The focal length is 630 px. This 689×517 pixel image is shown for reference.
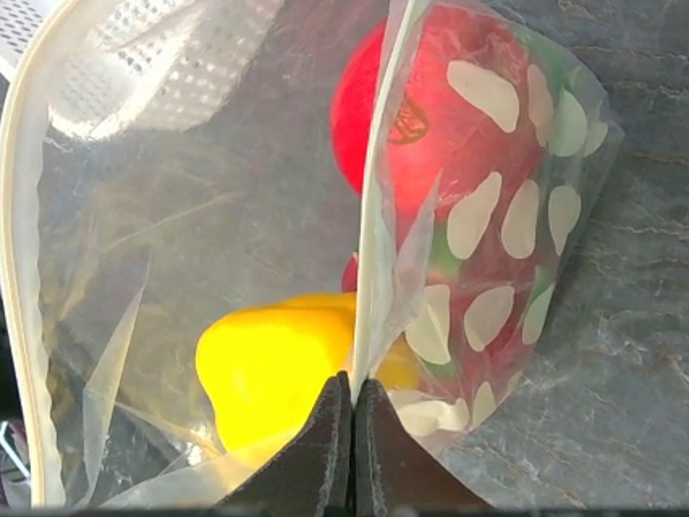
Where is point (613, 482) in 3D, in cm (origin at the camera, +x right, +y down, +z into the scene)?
(13.6, 11.3, 30.5)

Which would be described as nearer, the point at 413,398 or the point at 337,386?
the point at 337,386

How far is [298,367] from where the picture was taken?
0.224 metres

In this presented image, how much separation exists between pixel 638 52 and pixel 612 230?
0.288 ft

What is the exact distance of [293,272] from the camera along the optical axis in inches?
16.22

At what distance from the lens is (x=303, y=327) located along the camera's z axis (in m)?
0.230

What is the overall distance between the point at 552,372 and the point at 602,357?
2.7 centimetres

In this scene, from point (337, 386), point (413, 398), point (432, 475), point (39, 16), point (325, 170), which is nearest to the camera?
point (432, 475)

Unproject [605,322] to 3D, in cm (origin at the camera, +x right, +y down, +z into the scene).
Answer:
(13.2, 3.2, 31.3)

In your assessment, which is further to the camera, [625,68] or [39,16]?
[39,16]

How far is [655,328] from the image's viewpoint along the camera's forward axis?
30.0 centimetres

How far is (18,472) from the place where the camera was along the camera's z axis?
22.58 inches

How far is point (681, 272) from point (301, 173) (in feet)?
0.751

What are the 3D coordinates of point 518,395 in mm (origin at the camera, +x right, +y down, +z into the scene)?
(94, 74, 333)

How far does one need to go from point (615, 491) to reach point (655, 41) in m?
0.223

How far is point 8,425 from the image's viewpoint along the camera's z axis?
0.582 metres

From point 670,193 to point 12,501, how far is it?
597 millimetres

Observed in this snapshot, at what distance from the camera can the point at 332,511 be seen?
75 mm

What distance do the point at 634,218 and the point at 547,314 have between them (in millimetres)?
64

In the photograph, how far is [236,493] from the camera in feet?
0.269

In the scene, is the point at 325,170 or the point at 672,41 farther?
the point at 325,170

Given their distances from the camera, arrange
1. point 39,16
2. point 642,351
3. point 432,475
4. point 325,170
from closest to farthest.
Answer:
point 432,475
point 642,351
point 325,170
point 39,16

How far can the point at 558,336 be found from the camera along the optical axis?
324mm
